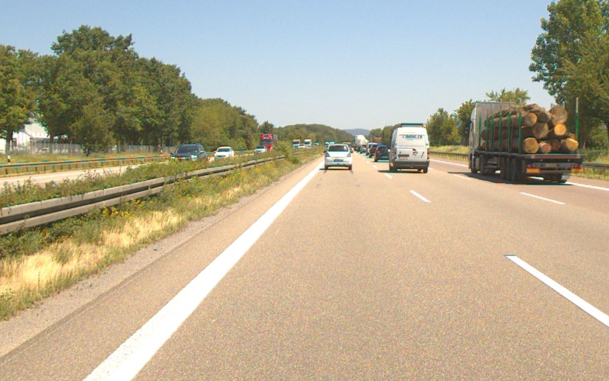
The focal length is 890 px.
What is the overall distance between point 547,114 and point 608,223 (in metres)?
19.0

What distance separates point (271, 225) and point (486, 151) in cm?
3137

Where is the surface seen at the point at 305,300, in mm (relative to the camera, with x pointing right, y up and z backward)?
(16, -1034, -8863)

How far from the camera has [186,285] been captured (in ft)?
32.4

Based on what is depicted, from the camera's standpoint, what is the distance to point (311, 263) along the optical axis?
37.8 ft

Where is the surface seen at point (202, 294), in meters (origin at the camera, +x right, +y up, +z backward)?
(-1.07, -1.04, -9.52)

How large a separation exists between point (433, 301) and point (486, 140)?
4119 centimetres

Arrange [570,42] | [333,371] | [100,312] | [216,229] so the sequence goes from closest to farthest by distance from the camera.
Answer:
[333,371]
[100,312]
[216,229]
[570,42]

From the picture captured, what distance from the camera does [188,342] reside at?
701 centimetres

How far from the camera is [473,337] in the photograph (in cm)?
712

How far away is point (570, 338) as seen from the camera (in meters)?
7.07

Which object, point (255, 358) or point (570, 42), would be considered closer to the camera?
point (255, 358)

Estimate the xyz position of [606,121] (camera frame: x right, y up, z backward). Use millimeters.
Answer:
(22195, 4840, -63663)

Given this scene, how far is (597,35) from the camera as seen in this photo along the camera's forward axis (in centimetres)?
6434

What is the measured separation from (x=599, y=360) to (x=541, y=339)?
2.49 feet

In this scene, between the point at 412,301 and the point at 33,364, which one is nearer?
the point at 33,364

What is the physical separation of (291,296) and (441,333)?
7.30 feet

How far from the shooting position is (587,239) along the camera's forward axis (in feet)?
48.1

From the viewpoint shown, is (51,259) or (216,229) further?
(216,229)

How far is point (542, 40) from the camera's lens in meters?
72.5

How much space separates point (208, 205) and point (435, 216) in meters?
5.05

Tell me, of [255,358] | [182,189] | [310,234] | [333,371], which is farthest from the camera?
[182,189]

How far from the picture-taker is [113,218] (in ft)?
47.2
